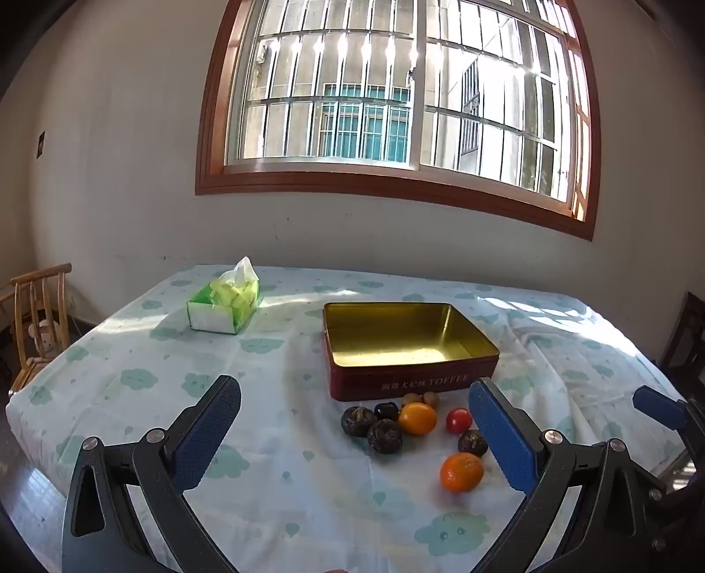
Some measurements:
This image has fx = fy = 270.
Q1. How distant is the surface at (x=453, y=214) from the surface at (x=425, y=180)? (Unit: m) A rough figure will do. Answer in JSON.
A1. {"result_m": 0.14}

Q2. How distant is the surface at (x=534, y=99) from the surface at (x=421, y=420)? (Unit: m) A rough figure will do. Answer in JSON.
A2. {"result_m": 1.37}

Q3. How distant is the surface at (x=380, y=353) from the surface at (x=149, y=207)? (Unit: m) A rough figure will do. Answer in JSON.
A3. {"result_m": 1.08}

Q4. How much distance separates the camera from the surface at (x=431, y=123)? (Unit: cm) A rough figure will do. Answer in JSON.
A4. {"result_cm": 88}

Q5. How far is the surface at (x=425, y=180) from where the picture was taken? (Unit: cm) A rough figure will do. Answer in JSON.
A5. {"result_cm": 76}

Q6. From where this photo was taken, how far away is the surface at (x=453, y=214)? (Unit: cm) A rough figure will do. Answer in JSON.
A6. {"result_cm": 80}

